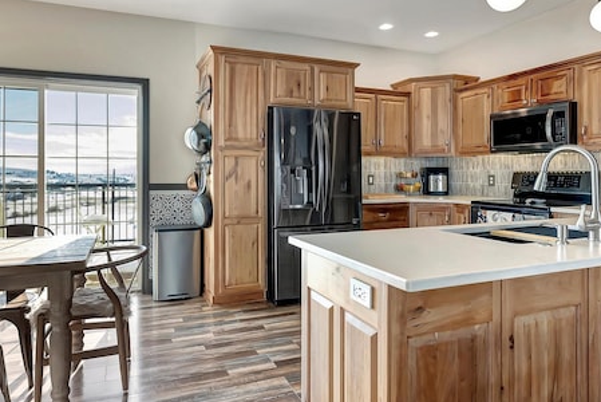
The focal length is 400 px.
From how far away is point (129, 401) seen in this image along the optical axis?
2.24 metres

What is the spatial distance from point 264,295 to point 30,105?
294 cm

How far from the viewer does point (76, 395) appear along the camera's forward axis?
228 centimetres

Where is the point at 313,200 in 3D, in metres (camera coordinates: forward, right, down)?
(3.90, 0.12, -0.02)

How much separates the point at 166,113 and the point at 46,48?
1265 millimetres

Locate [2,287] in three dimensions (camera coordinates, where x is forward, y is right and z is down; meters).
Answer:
(1.94, -1.49, 0.43)

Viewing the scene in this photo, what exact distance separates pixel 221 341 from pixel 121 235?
2.38m

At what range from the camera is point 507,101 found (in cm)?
422

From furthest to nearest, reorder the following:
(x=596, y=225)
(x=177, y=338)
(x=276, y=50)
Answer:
(x=276, y=50) > (x=177, y=338) > (x=596, y=225)

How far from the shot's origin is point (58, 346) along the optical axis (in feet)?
6.47

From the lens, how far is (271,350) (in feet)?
9.51

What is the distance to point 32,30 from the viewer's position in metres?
3.54

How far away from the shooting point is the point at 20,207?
3744 millimetres

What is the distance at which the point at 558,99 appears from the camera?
377 centimetres

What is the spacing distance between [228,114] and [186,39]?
120 cm

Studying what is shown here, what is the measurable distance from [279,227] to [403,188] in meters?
2.22

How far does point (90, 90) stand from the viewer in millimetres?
4016

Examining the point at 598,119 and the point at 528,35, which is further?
the point at 528,35

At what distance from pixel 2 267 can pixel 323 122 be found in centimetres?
283

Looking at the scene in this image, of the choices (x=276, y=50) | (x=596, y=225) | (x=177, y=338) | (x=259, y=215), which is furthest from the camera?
(x=276, y=50)

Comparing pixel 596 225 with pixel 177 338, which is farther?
pixel 177 338

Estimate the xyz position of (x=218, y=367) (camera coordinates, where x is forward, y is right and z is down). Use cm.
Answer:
(263, -53, 106)

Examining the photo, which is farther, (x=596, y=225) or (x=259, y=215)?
(x=259, y=215)
